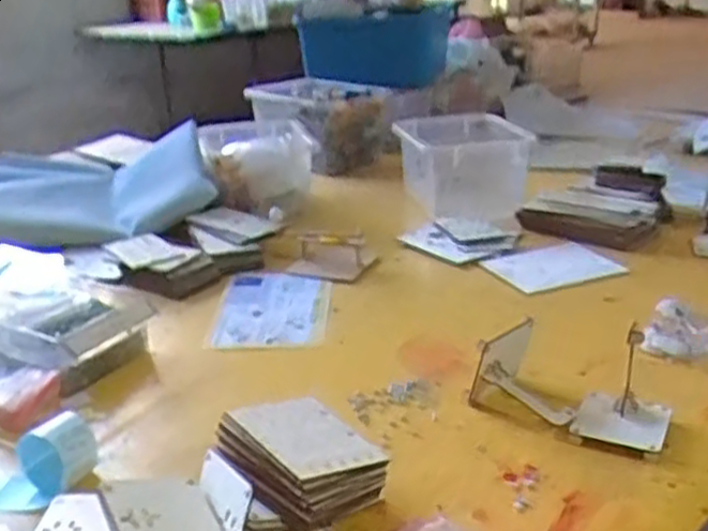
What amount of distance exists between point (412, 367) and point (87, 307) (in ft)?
1.197

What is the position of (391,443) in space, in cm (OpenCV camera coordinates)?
(3.3, 15.6, 69.6)

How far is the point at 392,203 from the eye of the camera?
1333mm

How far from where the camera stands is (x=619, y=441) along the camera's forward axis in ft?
2.192

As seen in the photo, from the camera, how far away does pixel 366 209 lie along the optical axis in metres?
1.343

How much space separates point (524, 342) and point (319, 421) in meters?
0.251

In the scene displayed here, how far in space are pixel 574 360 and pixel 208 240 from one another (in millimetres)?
555

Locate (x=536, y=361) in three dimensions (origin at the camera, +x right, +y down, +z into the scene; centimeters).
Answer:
(18.4, 9.7, 81.3)

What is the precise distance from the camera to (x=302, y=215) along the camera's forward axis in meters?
1.341

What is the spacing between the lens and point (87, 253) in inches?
44.04

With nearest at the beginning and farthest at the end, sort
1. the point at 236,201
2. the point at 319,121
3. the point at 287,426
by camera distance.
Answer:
the point at 287,426, the point at 236,201, the point at 319,121

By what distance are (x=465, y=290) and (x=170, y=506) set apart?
1.722 ft

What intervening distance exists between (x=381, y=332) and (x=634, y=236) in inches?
16.70

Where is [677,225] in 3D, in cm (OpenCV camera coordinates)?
(46.0, -5.7, 114.7)

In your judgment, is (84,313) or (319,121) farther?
(319,121)

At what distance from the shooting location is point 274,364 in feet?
2.800

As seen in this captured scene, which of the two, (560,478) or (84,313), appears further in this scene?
(84,313)

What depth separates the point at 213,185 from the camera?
1251 millimetres

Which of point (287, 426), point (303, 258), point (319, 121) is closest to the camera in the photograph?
point (287, 426)

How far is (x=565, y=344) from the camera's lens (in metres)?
0.836

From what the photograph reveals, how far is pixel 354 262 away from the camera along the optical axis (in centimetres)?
108.1

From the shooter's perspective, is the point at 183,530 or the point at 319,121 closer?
the point at 183,530

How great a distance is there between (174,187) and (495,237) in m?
0.516
